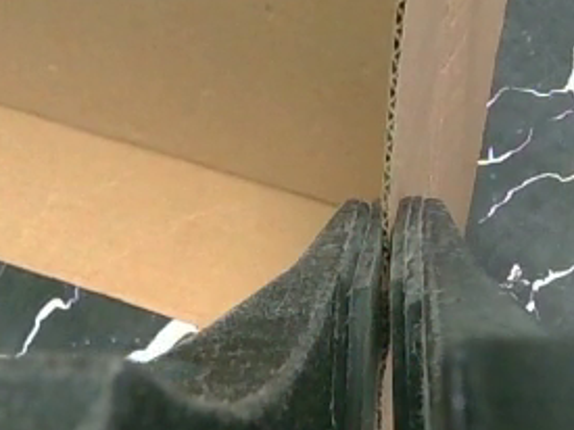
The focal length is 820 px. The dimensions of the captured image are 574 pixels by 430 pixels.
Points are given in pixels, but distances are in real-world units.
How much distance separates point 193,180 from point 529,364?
0.287m

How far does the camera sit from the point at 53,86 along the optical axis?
0.317 metres

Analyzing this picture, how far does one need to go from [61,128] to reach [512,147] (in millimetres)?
174

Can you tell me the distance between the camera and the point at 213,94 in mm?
280

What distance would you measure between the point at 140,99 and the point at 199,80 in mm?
32

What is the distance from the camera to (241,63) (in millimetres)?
261

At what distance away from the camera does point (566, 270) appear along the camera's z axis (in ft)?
0.929

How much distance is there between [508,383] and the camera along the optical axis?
32 mm

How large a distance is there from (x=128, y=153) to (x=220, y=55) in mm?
77

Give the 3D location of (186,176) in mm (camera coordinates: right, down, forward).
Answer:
(-36, -15, 317)

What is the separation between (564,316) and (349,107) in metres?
0.104

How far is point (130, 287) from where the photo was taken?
305 millimetres

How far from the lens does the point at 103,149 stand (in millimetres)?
327

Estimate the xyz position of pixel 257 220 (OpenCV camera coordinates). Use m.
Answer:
(-0.010, 0.002, 0.306)

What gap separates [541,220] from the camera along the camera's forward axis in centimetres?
29.3

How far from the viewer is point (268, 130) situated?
28.5cm

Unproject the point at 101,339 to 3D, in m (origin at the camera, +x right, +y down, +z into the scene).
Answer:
(-0.061, 0.041, 0.298)
